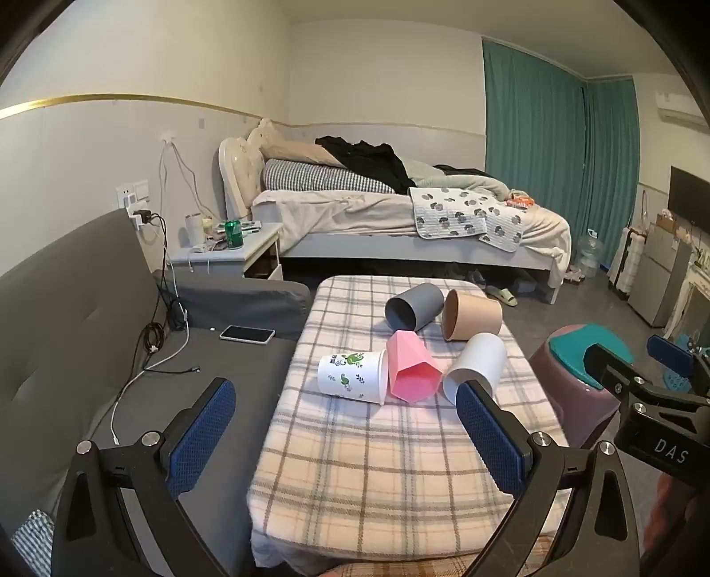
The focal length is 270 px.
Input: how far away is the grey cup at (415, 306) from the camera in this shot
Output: Approximately 439 mm.
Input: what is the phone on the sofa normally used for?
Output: it's used for calling, messaging and going online.
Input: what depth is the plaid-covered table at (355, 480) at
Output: Approximately 247 mm.
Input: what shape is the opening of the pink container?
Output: a polygon with straight sides
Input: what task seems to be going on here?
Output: picking up or sorting the cups on the table
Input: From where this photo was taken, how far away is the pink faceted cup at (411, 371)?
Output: Approximately 322 mm.
